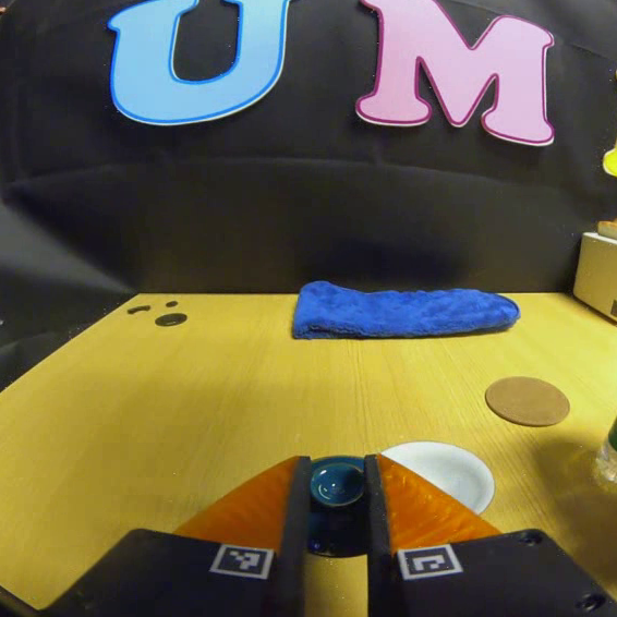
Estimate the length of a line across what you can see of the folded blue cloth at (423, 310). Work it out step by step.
True size ≈ 36.0 cm
Opposite edges: (294, 310), (519, 310)
Size in the image = 519 − 294 = 225 px
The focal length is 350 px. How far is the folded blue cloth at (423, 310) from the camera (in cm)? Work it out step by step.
Distance = focal length × true size ÷ size in the image = 350 × 36.0 ÷ 225 = 56.0 cm
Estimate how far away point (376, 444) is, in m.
0.286
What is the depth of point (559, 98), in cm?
44.8
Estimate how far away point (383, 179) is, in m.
0.557
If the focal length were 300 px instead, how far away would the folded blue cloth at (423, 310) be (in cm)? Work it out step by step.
Distance = focal length × true size ÷ size in the image = 300 × 36.0 ÷ 225 = 48.0 cm
